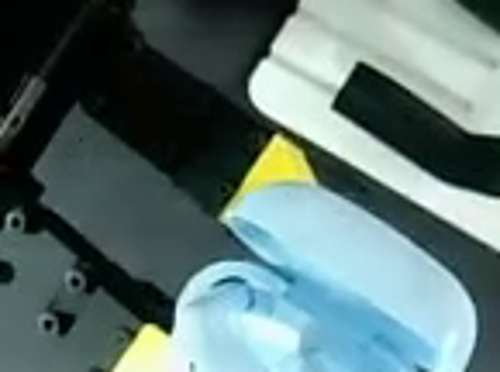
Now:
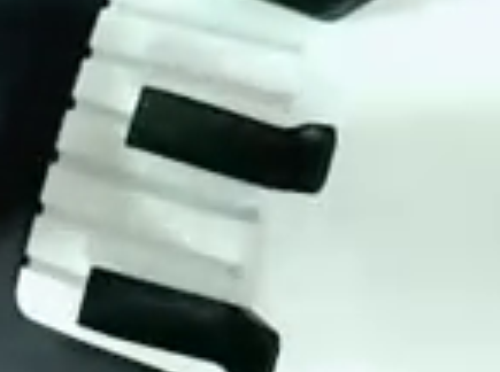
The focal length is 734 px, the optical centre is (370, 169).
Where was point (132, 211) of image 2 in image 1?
[385, 34]
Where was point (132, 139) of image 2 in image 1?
out of view
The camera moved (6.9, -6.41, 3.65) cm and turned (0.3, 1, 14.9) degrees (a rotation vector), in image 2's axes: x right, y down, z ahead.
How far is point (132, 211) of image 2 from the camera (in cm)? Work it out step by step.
In image 1: (385, 34)
Lens distortion: too large to triangulate
Depth by eye ~ 24.2 cm
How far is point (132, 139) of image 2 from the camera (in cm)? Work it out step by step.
In image 1: out of view, so can't triangulate
Depth by eye ~ 22.2 cm
